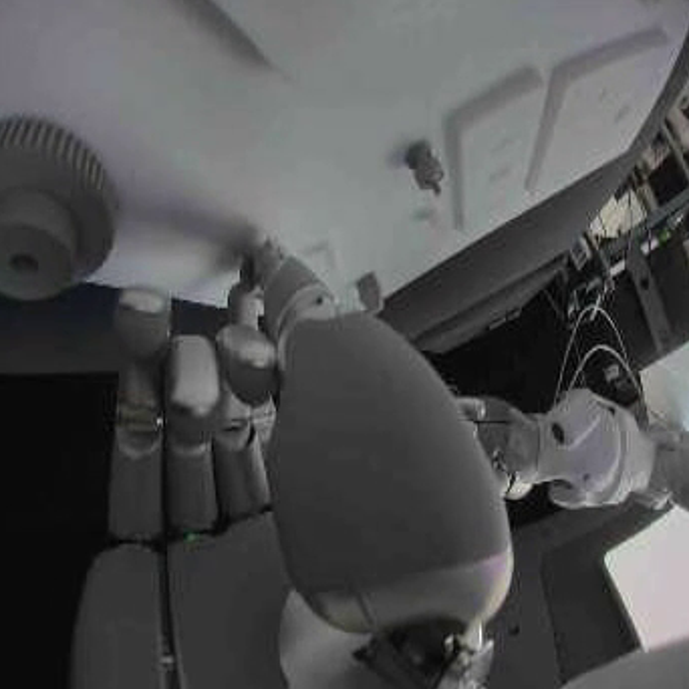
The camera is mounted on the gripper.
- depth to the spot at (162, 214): 8.6cm.
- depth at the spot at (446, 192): 15.7cm.
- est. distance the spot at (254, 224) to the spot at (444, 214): 13.3cm.
